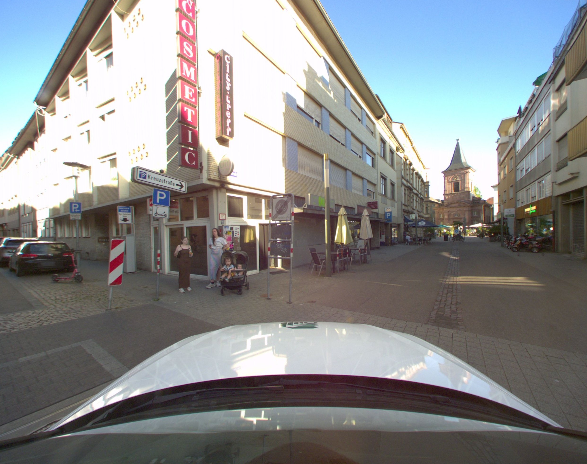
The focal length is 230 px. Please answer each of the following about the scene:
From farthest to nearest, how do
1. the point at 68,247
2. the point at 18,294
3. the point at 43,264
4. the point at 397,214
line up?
the point at 397,214
the point at 68,247
the point at 43,264
the point at 18,294

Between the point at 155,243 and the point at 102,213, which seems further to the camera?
the point at 102,213

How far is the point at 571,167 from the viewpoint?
39.6ft

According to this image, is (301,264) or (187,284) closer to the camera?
(187,284)

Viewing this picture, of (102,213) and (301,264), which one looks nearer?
(301,264)

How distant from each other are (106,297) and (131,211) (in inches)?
203

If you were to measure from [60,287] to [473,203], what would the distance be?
90805 millimetres

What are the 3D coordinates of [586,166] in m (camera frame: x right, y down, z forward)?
(14.42, -3.15, 11.18)

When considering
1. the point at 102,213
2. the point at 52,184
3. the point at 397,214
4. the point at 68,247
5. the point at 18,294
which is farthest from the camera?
the point at 397,214

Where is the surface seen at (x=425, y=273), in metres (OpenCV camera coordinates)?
(5.08, 1.56, 8.76)

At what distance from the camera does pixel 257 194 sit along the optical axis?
907cm

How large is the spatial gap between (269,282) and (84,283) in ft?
22.3

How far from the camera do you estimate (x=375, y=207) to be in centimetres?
1823

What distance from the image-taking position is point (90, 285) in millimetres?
7984

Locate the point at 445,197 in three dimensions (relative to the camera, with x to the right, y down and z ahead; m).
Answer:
(51.71, -11.54, 77.43)

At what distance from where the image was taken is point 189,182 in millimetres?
6850

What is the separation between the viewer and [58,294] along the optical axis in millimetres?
6662

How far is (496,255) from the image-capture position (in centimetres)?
1447

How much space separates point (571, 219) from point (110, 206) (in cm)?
2678

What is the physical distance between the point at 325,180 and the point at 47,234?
27206 mm

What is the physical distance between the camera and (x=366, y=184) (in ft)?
62.4

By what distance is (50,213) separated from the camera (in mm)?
20515

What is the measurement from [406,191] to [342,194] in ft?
76.7
